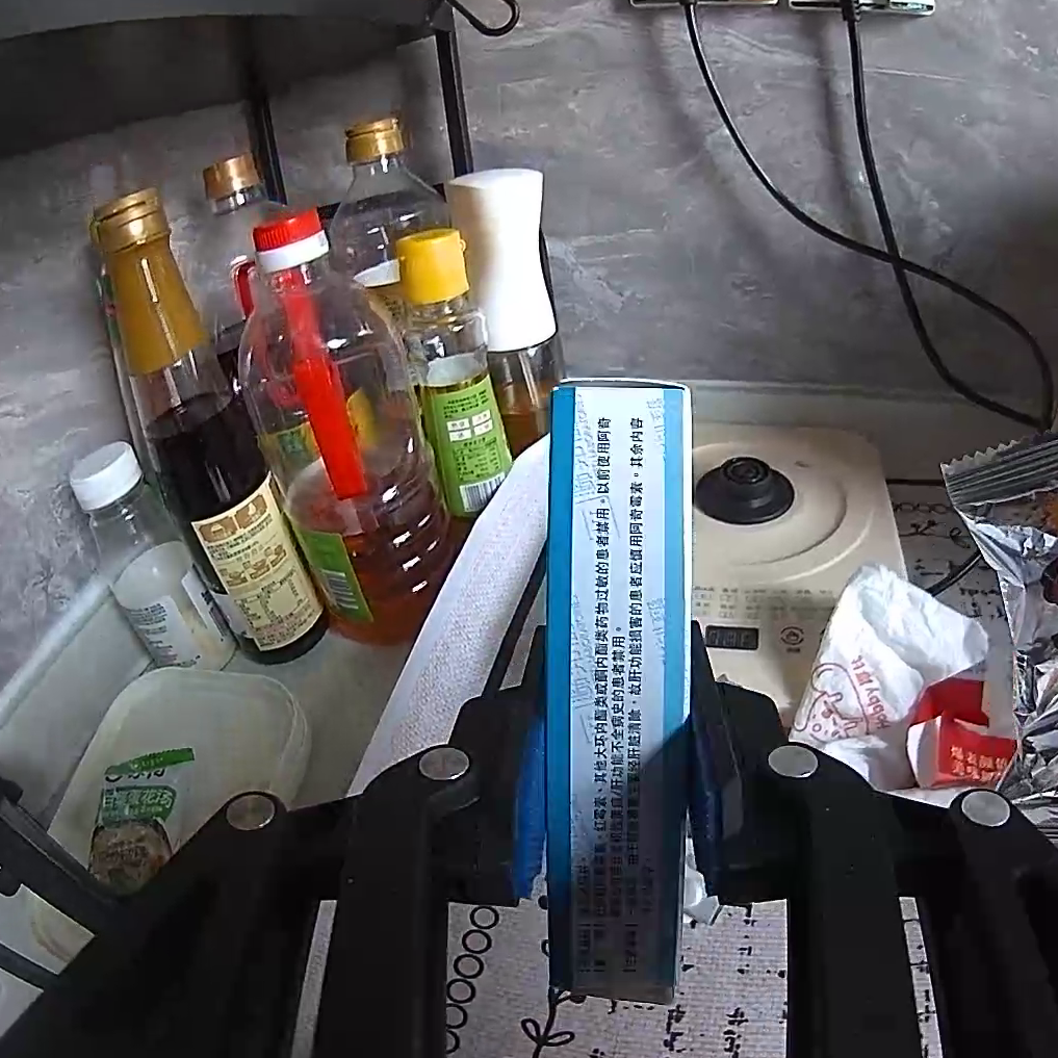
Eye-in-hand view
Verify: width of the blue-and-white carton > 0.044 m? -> No.
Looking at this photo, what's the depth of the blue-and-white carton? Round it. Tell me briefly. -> Roughly 0.09 m from the viewpoint.
